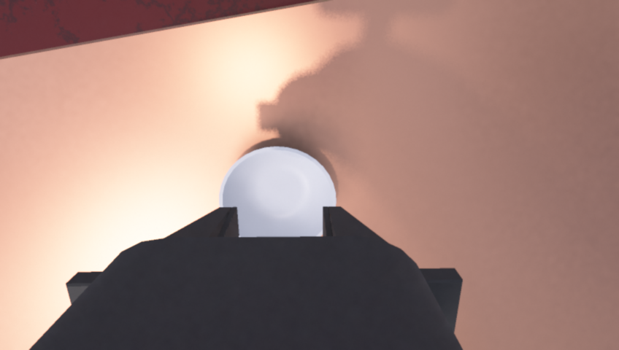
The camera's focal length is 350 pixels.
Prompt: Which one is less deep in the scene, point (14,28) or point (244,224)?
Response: Point (244,224) is the nearer one.

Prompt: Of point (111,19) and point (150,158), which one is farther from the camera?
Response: Point (111,19), it's more distant.

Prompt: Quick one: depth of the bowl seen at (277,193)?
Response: Approximately 0.330 metres.

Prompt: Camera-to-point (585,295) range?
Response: It's about 0.395 metres away.

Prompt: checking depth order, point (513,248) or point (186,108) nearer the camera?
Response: Point (186,108).

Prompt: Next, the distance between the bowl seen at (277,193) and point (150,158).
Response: Around 0.120 metres.

